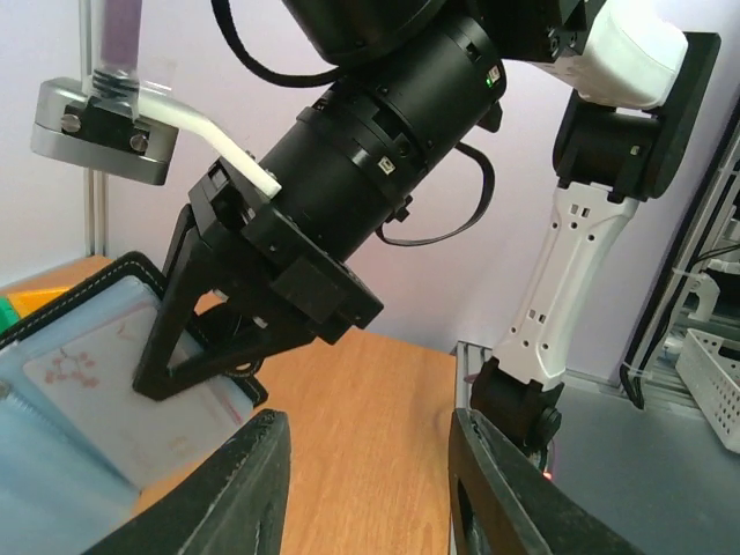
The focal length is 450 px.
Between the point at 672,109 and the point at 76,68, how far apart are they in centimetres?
85.4

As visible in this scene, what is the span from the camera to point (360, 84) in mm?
174

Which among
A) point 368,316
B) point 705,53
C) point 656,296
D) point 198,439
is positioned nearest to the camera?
point 368,316

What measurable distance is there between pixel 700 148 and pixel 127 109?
0.758 meters

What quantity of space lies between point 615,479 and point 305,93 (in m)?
0.698

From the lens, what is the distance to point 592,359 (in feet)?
2.534

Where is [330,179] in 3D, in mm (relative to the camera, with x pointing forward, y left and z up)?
(173, 14, 36)

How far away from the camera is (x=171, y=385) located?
7.66 inches

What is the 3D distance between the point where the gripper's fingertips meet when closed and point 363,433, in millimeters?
481

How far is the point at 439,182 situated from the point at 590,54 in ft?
1.519

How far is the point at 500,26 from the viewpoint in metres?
0.190

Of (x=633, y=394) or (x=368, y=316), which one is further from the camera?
(x=633, y=394)

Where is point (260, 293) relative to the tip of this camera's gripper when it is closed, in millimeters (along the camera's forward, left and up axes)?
(80, 41, 27)

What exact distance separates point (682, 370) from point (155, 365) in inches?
37.32

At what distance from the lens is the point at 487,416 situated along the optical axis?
0.470 m

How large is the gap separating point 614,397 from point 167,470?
28.68 inches

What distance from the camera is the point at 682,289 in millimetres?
690

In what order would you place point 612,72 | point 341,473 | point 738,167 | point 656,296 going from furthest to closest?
point 656,296 > point 738,167 > point 341,473 > point 612,72

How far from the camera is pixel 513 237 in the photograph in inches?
28.86

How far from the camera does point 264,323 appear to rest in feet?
0.606

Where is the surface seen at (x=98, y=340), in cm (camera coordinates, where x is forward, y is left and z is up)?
(18.1, 10.8, -2.7)

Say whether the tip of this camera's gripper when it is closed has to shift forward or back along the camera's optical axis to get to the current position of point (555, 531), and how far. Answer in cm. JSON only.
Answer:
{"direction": "back", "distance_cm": 4.2}

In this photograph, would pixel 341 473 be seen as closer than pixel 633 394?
Yes

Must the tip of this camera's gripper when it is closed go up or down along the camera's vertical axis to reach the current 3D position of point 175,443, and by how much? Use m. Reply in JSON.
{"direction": "down", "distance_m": 0.046}

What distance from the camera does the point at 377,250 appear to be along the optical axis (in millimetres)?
783

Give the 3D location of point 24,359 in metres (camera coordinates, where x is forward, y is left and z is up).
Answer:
(0.173, 0.132, -0.033)

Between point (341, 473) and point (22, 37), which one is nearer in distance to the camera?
point (341, 473)
